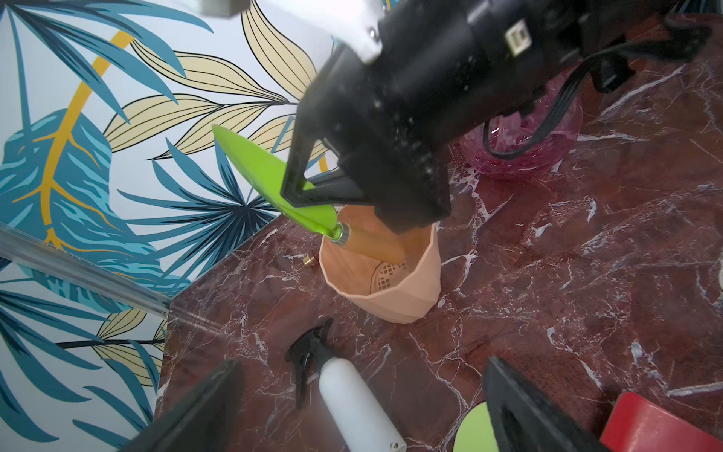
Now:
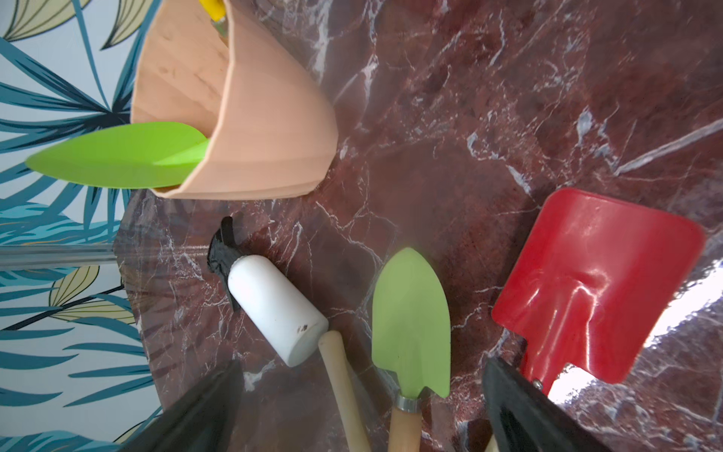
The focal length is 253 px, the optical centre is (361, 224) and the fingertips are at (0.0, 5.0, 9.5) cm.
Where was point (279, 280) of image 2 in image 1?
[368, 392]
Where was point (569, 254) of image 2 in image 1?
[642, 448]
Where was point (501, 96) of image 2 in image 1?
[572, 310]
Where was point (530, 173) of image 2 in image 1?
[599, 372]
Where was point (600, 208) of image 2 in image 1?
[661, 417]
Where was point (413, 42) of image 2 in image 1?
[505, 253]
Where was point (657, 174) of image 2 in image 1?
[698, 405]
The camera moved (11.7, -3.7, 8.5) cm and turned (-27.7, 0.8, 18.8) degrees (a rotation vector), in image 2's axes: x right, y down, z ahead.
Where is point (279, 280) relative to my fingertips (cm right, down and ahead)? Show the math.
Same point in image 1: (368, 392)
Lens distortion: small
Corrected for the turn = (368, 392) rotated by (27.7, -0.8, -18.8) degrees = (391, 243)
Shift in x = 391 - 279 = 112 px
Pixels from centre = 391 - 361 = 30 px
Depth = (focal length · move right - pixels from centre · move ahead) / shift = (253 · 11.7 - 30 · 8.5) / 112 = (2960.1 - 255) / 112 = 2705.1 / 112 = 24.2 cm
Right of the camera ≈ -7.7 cm
Down from the camera ≈ 5.0 cm
From the fingertips = (right, down, depth) - fingertips = (-7.7, 5.0, 24.2) - (0.0, 5.0, 9.5) = (-7.7, 0.0, 14.7) cm
Is that point where the fingertips would close? no
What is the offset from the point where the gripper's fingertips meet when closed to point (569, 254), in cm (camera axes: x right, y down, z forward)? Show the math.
Same point in image 1: (642, 448)
Lens distortion: small, but non-square pixels can throw off triangulation
Depth by eye ≈ 14.9 cm
Right of the camera ≈ 12.3 cm
Down from the camera ≈ 1.6 cm
From the fingertips = (right, down, depth) - fingertips = (12.3, 1.6, 14.9) - (0.0, 5.0, 9.5) = (12.3, -3.4, 5.4) cm
Is that point where the fingertips would close? no
